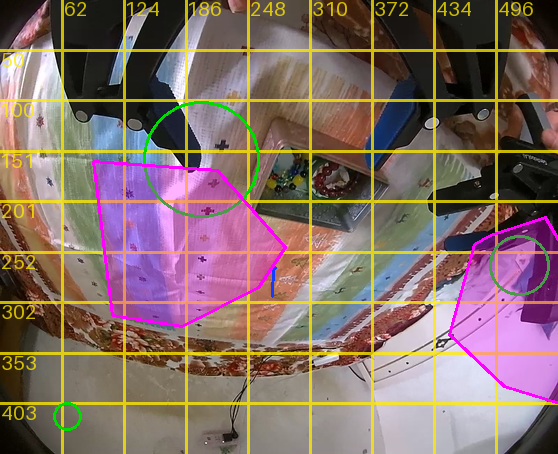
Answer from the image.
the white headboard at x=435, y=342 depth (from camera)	74.3 cm
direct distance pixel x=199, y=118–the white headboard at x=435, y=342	124.4 cm
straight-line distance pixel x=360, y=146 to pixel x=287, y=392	118.9 cm
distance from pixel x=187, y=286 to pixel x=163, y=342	50.3 cm
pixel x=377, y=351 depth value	103.2 cm
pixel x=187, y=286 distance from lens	42.8 cm
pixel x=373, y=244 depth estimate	40.3 cm
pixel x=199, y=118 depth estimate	19.6 cm
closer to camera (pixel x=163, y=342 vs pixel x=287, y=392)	Pixel x=163, y=342
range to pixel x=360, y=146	25.6 cm
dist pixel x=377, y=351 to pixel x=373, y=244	103.9 cm
